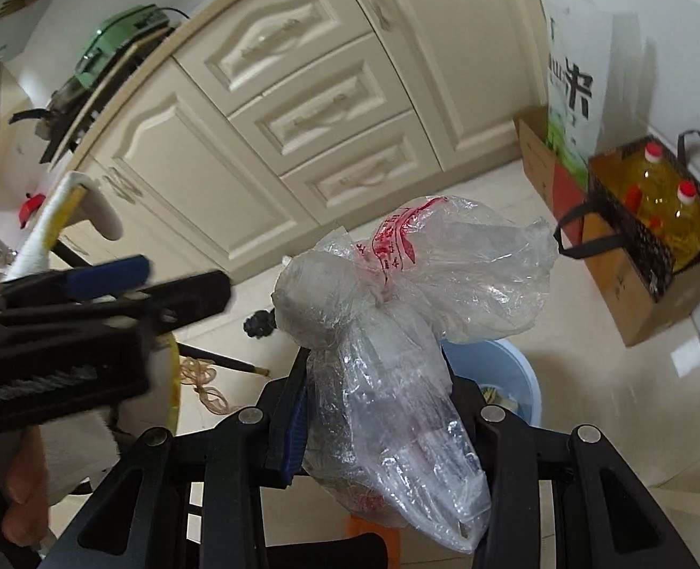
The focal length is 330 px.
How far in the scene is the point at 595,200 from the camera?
386 mm

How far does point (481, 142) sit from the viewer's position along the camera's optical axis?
0.778 m

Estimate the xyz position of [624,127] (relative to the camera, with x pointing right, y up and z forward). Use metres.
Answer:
(0.465, 0.262, 0.364)

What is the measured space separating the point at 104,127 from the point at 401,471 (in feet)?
3.141

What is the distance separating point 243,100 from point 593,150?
0.729 m

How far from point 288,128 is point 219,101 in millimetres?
184

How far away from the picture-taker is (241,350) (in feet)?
3.374

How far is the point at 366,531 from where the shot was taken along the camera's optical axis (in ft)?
1.614

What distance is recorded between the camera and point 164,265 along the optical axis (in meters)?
1.066

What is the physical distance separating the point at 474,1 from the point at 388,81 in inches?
11.09

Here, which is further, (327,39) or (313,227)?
(313,227)

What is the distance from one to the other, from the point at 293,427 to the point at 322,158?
804 millimetres

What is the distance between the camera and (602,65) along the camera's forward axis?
0.290 meters

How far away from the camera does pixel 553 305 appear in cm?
60.9

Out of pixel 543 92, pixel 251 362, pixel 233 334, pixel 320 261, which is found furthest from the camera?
pixel 233 334

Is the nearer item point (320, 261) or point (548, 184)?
point (320, 261)

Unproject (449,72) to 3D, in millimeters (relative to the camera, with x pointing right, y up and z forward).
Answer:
(222, 483, 617)

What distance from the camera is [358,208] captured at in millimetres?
949

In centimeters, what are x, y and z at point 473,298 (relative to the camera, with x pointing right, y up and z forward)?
(3.7, -0.5, 9.4)

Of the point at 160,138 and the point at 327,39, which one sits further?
the point at 160,138

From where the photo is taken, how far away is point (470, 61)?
59.1cm

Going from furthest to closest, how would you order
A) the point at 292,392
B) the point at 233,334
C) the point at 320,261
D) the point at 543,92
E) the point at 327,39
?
the point at 233,334
the point at 543,92
the point at 327,39
the point at 320,261
the point at 292,392

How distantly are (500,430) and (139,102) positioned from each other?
884 millimetres
